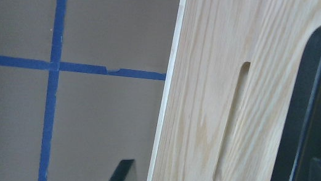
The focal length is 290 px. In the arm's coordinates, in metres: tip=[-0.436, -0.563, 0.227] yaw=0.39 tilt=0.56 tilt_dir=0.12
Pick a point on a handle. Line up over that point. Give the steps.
Handle: pixel (320, 135)
Where the gripper would land: (116, 74)
Error right in the image ≈ 0.041 m
Error up in the image ≈ 0.021 m (measured parallel to the ground, though from here the point appears below the landing spot)
Image right, in the arm's axes = (cos(yaw), sin(yaw)) = (cos(0.39), sin(0.39)) = (0.925, 0.380)
Image up, in the arm's axes = (-sin(yaw), cos(yaw)) = (-0.380, 0.925)
Move = error right × image right + error up × image up = 0.041 × (0.925, 0.380) + 0.021 × (-0.380, 0.925) = (0.030, 0.035) m
New position = tip + move = (-0.436, -0.563) + (0.030, 0.035) = (-0.406, -0.528) m
Length of the move = √(0.030² + 0.035²) = 0.046 m
Already lined up (within 0.02 m)? 0.046 ≥ 0.02, so no
